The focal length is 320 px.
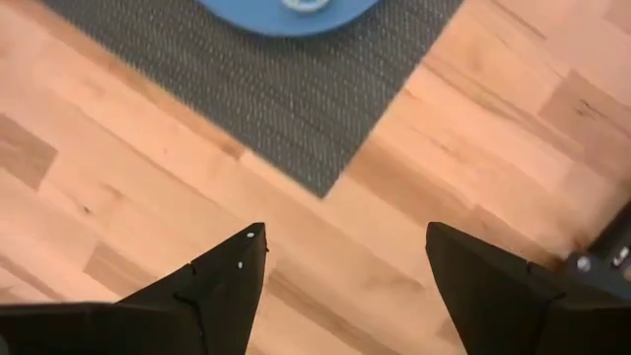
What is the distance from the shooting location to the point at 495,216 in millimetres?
278

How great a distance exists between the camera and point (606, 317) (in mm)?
48

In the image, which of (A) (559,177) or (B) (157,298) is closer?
(B) (157,298)

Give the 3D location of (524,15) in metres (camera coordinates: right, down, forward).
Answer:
(0.168, -0.133, 0.257)

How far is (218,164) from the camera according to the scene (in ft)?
0.94

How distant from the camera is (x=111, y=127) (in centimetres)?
28.7

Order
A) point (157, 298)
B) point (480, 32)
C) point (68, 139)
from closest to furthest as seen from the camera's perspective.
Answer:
point (157, 298) < point (480, 32) < point (68, 139)

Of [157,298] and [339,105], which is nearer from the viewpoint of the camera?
[157,298]

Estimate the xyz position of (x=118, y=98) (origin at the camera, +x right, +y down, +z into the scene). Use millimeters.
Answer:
(-175, -73, 283)

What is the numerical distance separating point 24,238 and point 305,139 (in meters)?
0.29

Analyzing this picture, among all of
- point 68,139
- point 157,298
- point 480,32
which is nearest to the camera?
point 157,298

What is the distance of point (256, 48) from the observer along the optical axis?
27.0 centimetres

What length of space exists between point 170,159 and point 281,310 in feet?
0.56

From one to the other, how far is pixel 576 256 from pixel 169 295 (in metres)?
0.32

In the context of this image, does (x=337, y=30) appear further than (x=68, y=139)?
No

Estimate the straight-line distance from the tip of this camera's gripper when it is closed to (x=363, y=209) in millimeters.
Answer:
177

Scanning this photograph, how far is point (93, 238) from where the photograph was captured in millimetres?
302

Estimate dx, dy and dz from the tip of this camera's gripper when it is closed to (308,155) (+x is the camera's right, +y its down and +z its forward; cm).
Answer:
(-1.7, -4.0, 17.1)

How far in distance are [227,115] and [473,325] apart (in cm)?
24.8

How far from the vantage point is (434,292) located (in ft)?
0.95

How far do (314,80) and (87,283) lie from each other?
28.9 centimetres

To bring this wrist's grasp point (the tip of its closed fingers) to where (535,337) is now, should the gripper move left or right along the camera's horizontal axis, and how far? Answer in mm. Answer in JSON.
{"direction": "right", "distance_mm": 32}

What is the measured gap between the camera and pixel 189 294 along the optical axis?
6.1 cm

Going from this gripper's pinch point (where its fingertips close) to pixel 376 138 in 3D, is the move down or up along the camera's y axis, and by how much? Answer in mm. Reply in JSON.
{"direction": "up", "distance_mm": 54}

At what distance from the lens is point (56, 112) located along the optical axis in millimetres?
288

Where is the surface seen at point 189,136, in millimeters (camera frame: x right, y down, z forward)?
(-111, -38, 284)

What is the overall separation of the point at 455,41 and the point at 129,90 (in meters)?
0.28
